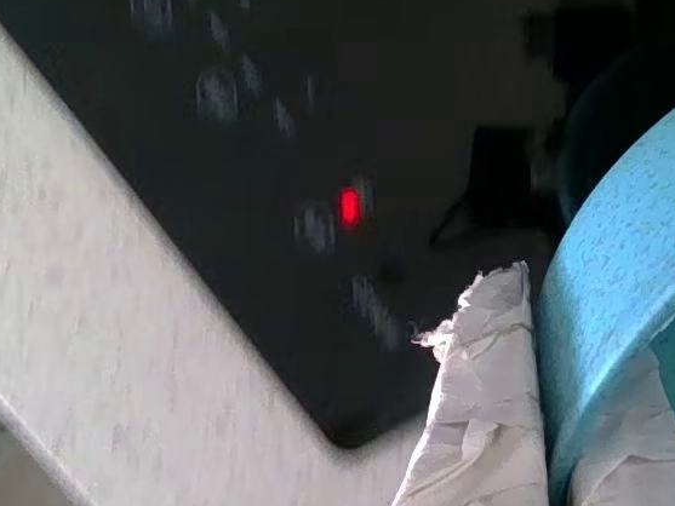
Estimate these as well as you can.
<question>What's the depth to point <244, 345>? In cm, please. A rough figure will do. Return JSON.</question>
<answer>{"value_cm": 28}</answer>
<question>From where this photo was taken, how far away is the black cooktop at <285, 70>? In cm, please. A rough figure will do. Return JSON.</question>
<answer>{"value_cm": 25}</answer>
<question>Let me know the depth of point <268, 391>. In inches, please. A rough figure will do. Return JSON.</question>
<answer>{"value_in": 11}</answer>
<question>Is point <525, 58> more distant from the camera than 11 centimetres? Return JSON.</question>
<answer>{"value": true}</answer>
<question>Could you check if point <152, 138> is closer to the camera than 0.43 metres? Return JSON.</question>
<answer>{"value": true}</answer>
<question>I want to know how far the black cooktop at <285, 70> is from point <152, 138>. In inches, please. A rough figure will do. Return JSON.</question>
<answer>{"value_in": 2}</answer>
